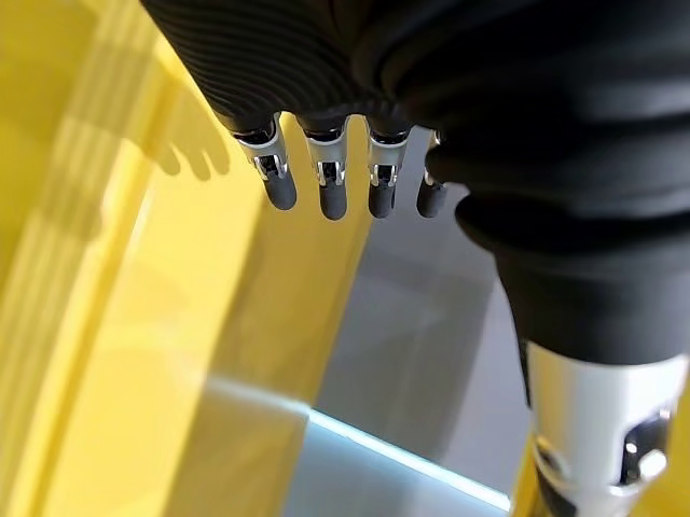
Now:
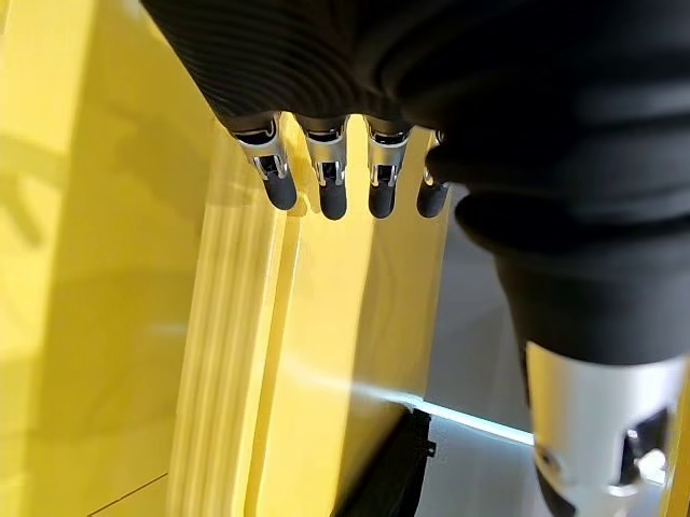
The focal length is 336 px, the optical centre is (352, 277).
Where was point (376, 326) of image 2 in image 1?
[252, 318]
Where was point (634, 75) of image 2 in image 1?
on the gripper
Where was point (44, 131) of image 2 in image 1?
out of view
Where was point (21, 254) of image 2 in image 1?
out of view
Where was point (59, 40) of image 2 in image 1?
out of view
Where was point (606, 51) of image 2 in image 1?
on the gripper
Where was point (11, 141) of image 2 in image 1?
out of view
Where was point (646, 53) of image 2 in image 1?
on the gripper
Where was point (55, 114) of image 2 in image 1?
out of view
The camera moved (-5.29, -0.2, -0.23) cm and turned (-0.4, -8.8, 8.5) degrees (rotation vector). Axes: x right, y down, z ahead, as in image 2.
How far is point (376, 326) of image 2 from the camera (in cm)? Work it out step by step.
Match in image 1: (252, 318)
Lens distortion: small
With the camera's turn undone = (252, 318) rotated by (0.4, 8.8, -8.5) degrees = (313, 325)
Parallax in x = 313 − 376 = -63 px
Pixels from centre = 313 − 352 = -39 px
Depth = (focal length × move right − pixels from centre × move ahead) / parallax = (336 × (-5.29) − (-39) × (-0.23)) / (-63) = (-1777.44 − 8.97) / (-63) = -1786.41 / (-63) = 28.4 cm
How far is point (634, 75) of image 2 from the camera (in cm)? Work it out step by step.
Match in image 1: it moves with the camera, so can't triangulate
Estimated depth ≈ 3.9 cm
